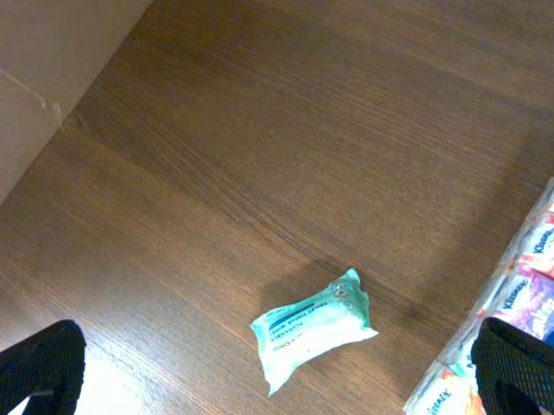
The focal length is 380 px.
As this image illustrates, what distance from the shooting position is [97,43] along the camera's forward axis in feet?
1.728

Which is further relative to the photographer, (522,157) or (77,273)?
(77,273)

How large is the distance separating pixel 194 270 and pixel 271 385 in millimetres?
154

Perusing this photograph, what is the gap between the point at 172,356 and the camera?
0.404 m

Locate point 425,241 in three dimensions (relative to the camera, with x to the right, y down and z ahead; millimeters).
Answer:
(153, 35, 378)

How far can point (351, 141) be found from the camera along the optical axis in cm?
42.9

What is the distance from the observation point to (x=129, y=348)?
41.8 cm

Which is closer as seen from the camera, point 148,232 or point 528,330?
point 528,330

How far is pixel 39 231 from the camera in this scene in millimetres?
491

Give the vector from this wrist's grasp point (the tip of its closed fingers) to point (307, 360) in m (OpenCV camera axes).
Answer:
(0.027, 0.116, 0.270)

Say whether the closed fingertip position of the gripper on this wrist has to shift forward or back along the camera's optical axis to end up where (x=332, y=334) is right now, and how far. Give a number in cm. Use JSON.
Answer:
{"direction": "forward", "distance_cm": 24.6}

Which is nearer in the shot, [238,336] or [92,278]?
[238,336]

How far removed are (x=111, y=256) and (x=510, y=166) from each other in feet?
1.512

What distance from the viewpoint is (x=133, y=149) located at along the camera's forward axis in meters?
0.495

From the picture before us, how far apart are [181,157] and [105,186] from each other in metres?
0.107

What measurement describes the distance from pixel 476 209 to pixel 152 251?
36.0 centimetres

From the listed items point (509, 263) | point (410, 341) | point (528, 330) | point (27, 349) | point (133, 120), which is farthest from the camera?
point (133, 120)

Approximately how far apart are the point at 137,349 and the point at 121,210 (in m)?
0.168

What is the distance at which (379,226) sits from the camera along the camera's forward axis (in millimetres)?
393

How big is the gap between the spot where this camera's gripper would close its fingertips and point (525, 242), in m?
0.305

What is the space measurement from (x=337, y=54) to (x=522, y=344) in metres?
0.451

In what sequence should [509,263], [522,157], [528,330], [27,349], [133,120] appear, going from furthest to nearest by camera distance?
1. [133,120]
2. [522,157]
3. [509,263]
4. [528,330]
5. [27,349]

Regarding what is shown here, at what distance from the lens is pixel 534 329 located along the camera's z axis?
0.281 meters

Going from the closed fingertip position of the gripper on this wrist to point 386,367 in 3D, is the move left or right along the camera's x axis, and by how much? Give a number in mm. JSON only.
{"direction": "right", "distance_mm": 101}

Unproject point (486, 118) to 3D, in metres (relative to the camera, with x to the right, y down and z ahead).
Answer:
(0.231, -0.099, 0.400)

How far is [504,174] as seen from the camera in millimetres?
379

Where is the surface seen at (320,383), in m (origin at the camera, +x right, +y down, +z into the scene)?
(0.043, 0.172, 0.363)
